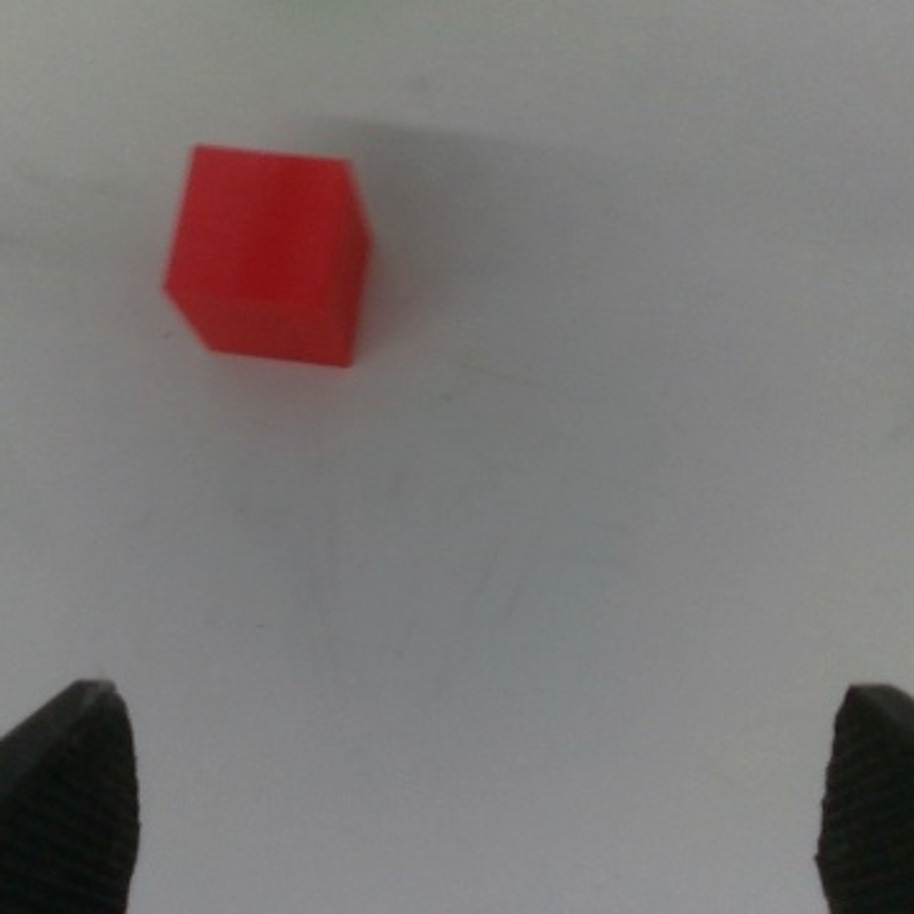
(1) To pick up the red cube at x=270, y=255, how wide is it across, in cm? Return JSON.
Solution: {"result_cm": 6.6}
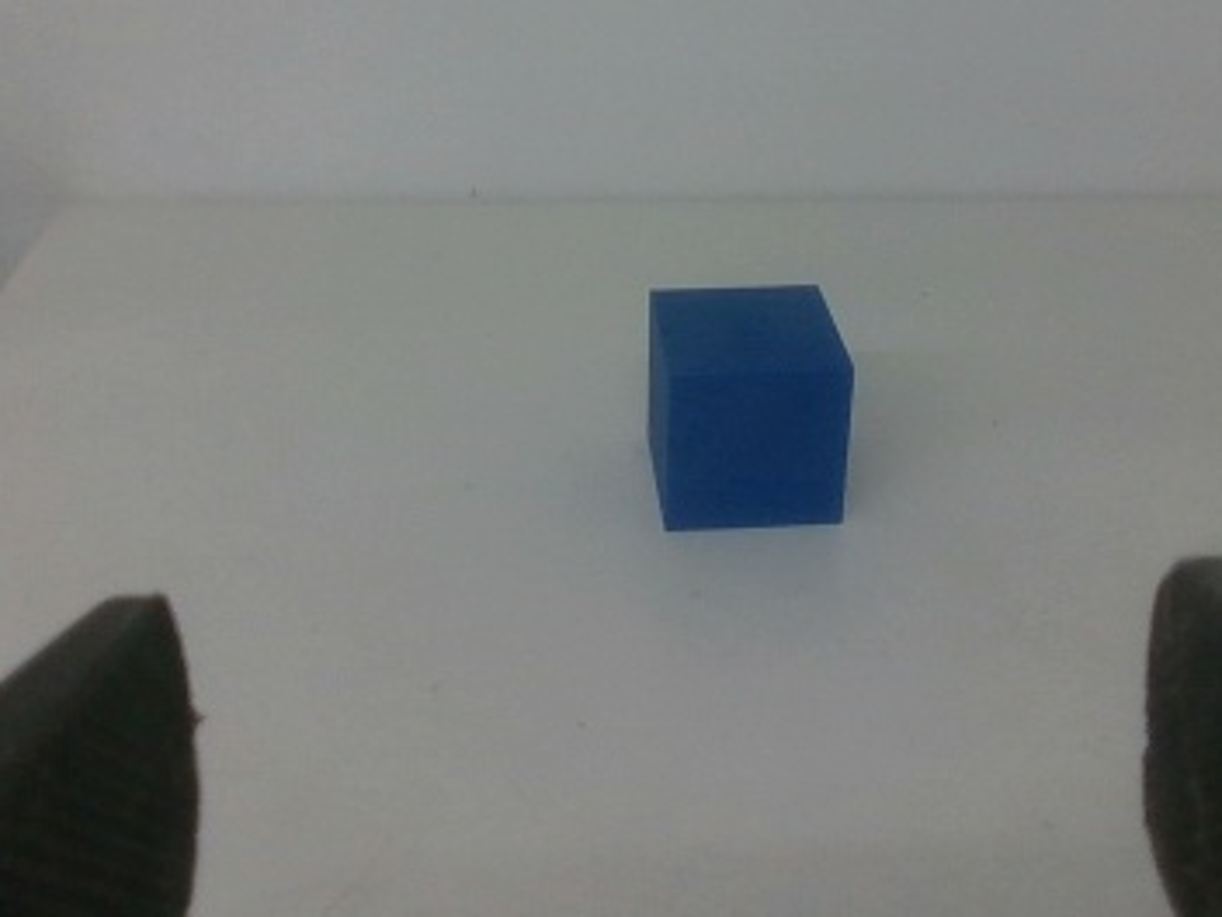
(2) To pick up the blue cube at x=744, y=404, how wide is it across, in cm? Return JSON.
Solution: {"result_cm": 5.4}
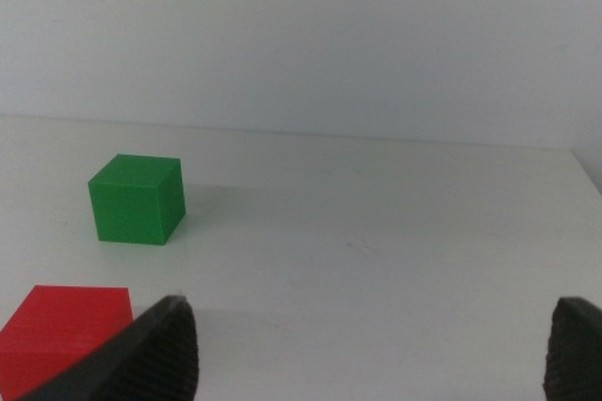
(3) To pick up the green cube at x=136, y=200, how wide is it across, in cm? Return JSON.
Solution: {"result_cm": 7.0}
